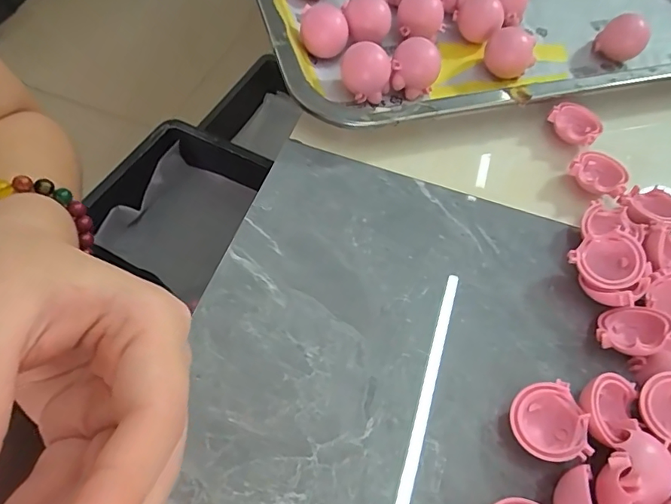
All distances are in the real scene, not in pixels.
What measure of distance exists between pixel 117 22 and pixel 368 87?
2021mm

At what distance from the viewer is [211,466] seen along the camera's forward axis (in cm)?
17.9

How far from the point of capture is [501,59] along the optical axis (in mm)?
294

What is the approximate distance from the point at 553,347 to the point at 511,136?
5.25 inches

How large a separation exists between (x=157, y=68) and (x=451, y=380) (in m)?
2.147

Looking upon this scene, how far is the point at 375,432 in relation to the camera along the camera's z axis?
0.620ft

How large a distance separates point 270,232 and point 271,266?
0.062 ft

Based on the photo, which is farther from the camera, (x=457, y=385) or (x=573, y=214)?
(x=573, y=214)

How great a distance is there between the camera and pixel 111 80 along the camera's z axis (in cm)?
199.3

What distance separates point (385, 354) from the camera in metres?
0.207

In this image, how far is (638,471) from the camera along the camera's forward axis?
0.544 ft

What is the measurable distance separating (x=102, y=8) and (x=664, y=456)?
2.245 metres

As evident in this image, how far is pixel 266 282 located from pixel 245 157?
76.3cm

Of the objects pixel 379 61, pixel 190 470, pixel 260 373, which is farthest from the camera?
pixel 379 61

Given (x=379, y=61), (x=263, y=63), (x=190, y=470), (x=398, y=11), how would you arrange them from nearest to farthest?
(x=190, y=470) → (x=379, y=61) → (x=398, y=11) → (x=263, y=63)

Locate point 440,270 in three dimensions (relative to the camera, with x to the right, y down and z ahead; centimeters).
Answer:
(5.2, 0.9, 23.1)

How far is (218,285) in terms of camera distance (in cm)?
21.8

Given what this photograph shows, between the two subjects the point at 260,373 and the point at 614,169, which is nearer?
the point at 260,373

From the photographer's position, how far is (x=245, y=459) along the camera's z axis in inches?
7.12

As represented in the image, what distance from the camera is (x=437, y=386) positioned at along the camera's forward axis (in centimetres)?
20.2

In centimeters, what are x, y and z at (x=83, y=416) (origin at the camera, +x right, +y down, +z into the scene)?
(-8.2, 5.4, 15.8)

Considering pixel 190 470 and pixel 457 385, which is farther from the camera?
pixel 457 385

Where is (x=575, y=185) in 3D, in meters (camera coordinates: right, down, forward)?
(0.138, -0.038, 0.264)
